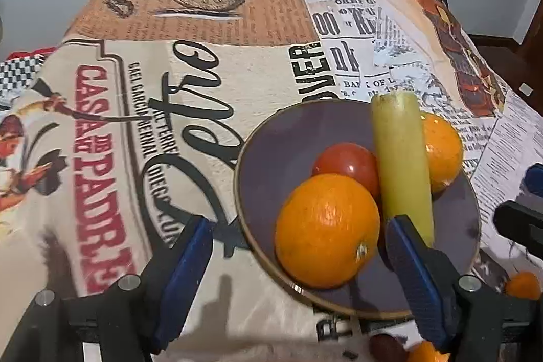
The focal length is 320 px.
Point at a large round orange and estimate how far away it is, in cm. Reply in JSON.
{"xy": [326, 230], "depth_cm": 14.9}
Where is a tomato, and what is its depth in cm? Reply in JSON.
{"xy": [346, 158], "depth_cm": 20.6}
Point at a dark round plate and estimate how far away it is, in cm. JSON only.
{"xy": [278, 154], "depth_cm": 23.9}
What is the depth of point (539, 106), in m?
1.442
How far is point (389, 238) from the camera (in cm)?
10.8
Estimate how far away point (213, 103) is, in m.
0.301
